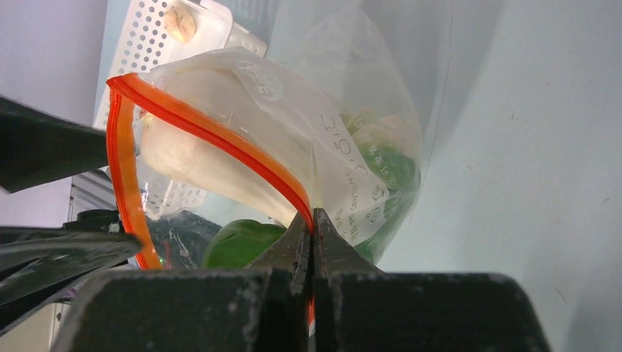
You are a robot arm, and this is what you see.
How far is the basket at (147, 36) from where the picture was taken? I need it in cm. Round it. roughly 50 centimetres
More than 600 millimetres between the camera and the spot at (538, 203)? no
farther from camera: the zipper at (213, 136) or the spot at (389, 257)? the spot at (389, 257)
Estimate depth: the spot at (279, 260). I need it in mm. roughly 85 millimetres
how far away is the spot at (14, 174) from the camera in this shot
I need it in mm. roughly 187 millimetres
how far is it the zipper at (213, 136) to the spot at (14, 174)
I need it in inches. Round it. roughly 6 inches
